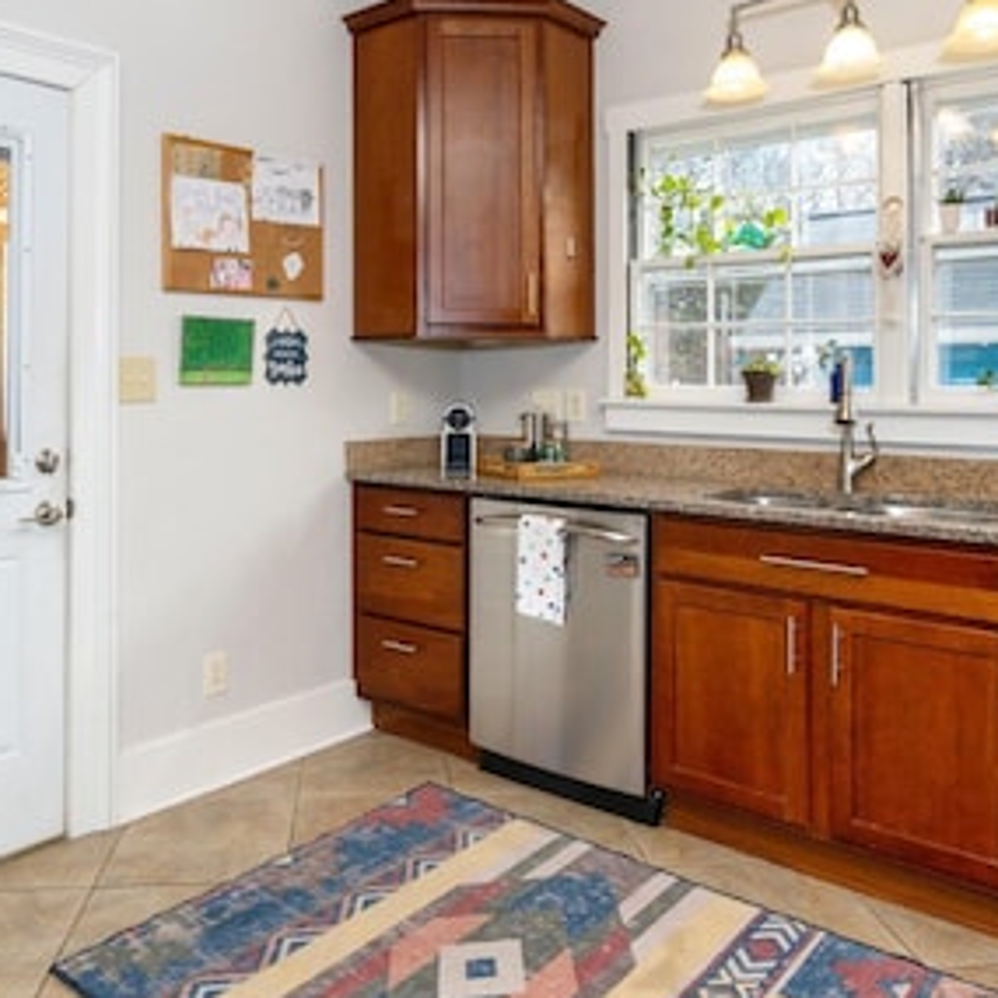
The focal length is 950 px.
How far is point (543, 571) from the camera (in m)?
2.76
